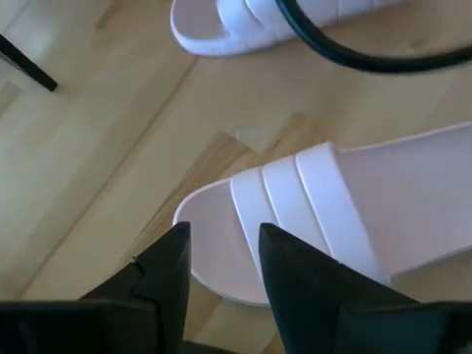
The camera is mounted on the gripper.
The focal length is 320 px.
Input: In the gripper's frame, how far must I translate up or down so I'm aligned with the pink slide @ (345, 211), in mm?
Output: The up/down offset of the pink slide @ (345, 211) from the tool axis, in the gripper frame, is 27 mm down.
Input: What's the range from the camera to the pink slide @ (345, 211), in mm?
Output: The pink slide @ (345, 211) appears at a camera distance of 189 mm.
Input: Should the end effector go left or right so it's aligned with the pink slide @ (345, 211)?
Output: Relative to my fingers, the pink slide @ (345, 211) is on my right.
